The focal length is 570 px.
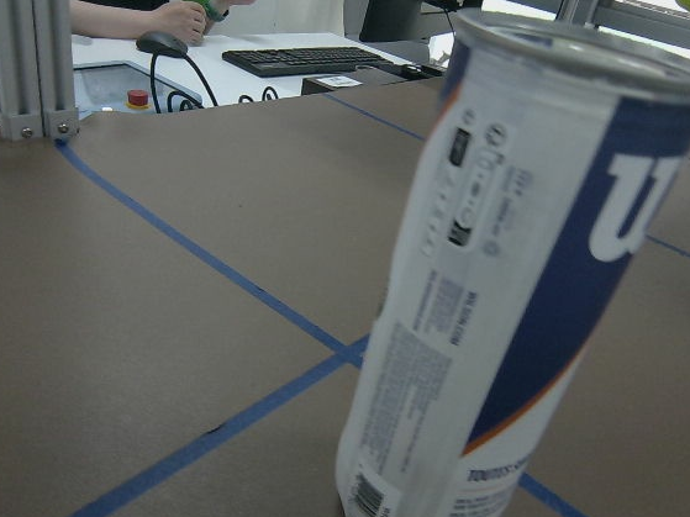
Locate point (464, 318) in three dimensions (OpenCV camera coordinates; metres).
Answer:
(0.035, 0.018, 0.168)

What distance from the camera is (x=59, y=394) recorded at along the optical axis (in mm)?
289

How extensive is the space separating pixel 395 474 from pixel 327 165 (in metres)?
0.432

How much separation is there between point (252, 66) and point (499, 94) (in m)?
1.165

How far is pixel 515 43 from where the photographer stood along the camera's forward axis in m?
0.137

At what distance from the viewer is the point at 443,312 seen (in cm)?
17.2

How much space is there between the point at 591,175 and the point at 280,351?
9.40 inches

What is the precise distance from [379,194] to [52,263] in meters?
0.297

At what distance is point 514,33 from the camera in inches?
6.30

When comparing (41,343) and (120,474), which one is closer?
(120,474)

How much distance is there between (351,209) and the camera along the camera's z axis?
525 mm

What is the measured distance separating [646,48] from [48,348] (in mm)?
311

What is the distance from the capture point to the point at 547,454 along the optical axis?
0.307 metres

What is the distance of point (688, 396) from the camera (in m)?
0.372

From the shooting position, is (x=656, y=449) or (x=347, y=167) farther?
(x=347, y=167)

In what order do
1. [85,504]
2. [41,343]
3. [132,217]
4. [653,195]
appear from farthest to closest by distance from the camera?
[132,217], [41,343], [85,504], [653,195]

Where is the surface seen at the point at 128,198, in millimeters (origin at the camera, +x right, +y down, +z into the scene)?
(-176, -49, 472)

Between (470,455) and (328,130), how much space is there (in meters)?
0.557

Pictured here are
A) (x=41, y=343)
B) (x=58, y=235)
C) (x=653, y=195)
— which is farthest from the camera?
(x=58, y=235)

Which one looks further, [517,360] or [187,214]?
[187,214]

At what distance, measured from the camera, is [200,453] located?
27.3 centimetres

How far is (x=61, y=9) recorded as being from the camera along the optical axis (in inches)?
19.51

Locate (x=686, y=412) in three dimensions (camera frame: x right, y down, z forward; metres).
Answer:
(0.217, 0.098, 0.357)
